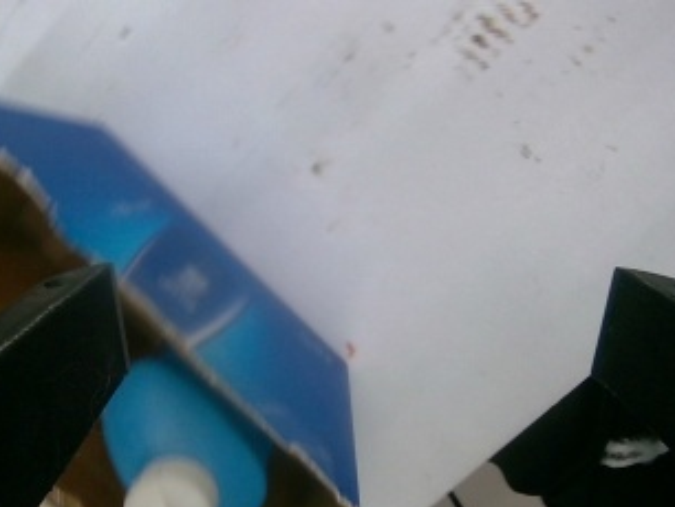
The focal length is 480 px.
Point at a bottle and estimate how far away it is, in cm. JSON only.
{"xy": [177, 488], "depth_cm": 17.5}
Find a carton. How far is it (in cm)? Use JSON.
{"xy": [208, 298], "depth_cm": 24.3}
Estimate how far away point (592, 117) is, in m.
0.323
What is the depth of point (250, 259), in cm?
34.8
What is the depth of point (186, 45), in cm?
31.8
